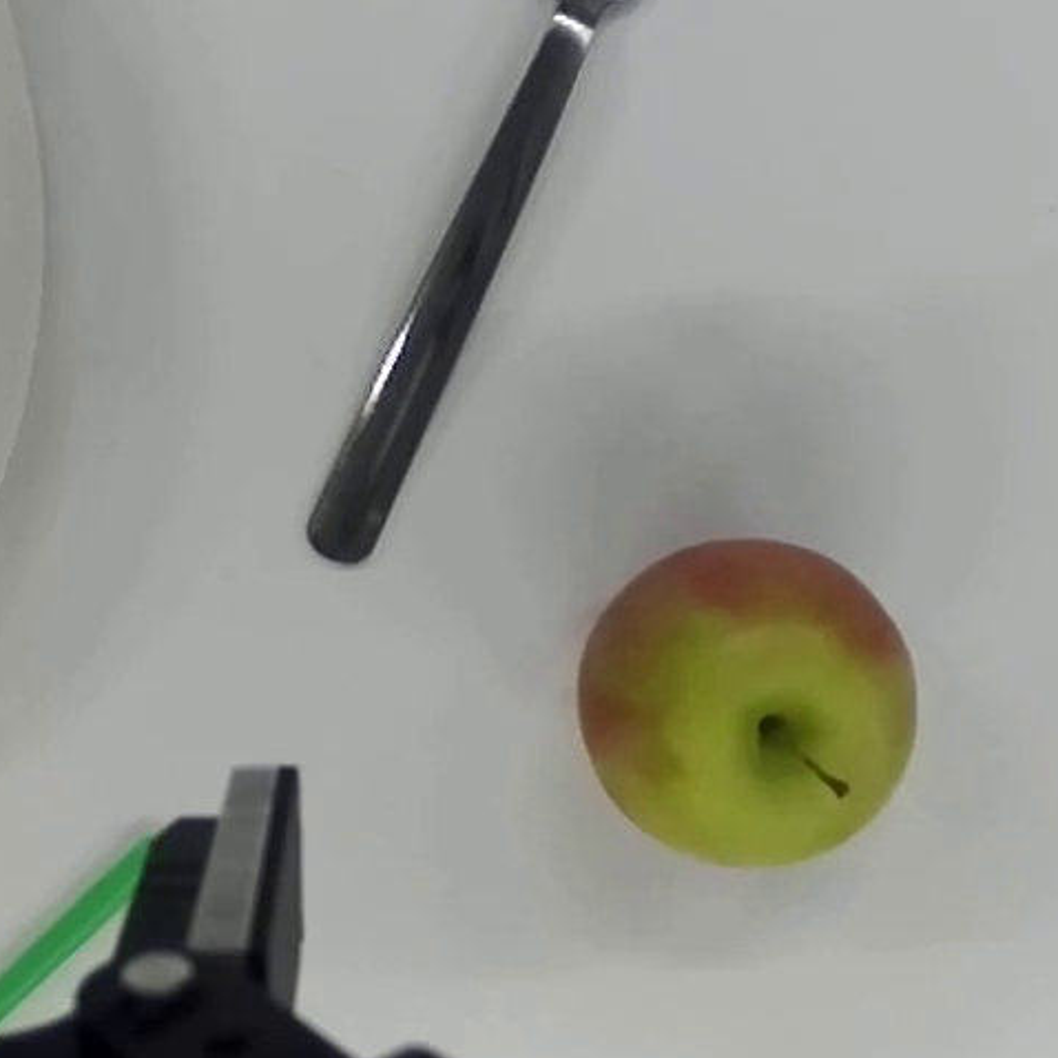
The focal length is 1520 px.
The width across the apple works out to 6.5 cm.
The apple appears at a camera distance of 29.0 cm.
